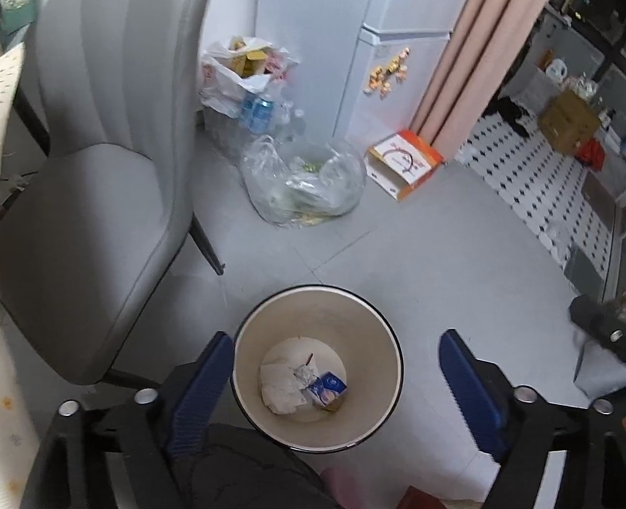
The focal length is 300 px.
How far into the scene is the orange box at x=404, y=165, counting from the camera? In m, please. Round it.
The camera is 1.04 metres from the orange box at x=404, y=165.

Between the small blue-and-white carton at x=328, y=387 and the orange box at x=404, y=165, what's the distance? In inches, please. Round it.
Estimated: 32 inches.

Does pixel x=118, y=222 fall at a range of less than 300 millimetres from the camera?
No.

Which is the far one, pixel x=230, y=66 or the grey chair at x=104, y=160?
Pixel x=230, y=66, it's more distant.

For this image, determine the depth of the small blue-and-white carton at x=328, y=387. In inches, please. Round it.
Roughly 22 inches from the viewpoint.

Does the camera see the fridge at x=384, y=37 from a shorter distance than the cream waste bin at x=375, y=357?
No.

